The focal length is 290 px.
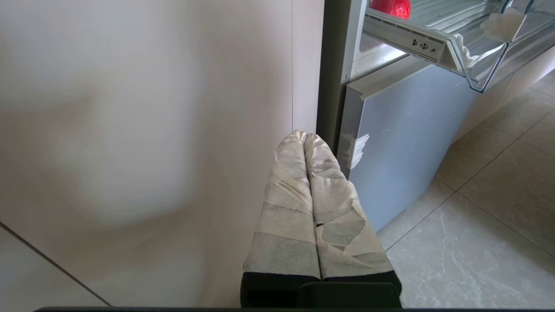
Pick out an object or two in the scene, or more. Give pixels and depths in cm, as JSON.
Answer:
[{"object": "cabinet panel", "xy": [139, 128], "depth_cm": 38.4}, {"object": "white tape scrap", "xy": [501, 24], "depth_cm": 38.4}]

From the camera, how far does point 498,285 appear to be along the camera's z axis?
105.5 centimetres

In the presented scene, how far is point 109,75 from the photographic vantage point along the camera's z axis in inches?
12.81

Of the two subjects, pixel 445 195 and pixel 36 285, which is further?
pixel 445 195

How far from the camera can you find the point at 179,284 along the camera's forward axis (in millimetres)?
666

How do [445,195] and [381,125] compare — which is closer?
[381,125]

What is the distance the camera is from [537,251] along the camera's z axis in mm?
1130

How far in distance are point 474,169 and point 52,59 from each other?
5.301ft

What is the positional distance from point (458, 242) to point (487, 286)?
0.17m

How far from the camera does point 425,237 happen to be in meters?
1.18

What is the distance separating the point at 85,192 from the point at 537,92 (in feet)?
7.58

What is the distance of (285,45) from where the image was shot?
0.45m

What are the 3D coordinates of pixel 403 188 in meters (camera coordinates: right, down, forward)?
(0.439, 0.113, 1.021)

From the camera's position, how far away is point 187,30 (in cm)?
34.9

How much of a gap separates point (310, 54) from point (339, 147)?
0.24 metres

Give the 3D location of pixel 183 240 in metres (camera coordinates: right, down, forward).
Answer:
(-0.186, 0.167, 0.578)

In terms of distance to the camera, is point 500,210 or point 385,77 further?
point 500,210

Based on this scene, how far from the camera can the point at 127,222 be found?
46.4 cm
